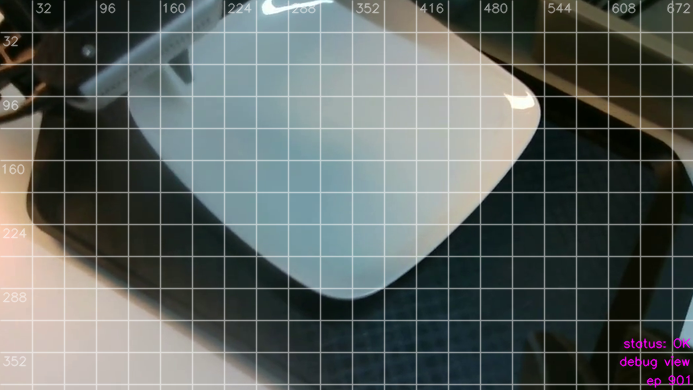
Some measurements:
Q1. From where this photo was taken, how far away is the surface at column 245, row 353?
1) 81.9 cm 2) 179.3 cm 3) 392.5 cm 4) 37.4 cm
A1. 4

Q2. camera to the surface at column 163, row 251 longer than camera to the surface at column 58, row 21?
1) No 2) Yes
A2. 2

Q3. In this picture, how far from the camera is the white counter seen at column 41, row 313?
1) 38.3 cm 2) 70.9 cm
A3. 1

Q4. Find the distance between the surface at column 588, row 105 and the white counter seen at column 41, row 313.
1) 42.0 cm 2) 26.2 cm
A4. 1

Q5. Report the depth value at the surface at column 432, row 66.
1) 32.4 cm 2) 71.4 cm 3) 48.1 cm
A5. 3

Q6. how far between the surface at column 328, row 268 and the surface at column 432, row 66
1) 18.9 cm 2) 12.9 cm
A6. 1

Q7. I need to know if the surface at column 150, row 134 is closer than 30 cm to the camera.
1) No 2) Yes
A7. 1

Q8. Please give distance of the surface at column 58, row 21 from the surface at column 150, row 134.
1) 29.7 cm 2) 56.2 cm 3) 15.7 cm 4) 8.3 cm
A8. 3

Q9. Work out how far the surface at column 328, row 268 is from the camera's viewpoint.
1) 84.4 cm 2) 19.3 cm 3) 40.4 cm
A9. 3

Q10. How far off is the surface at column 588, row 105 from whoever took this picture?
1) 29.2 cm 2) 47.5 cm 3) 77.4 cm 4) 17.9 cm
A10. 2

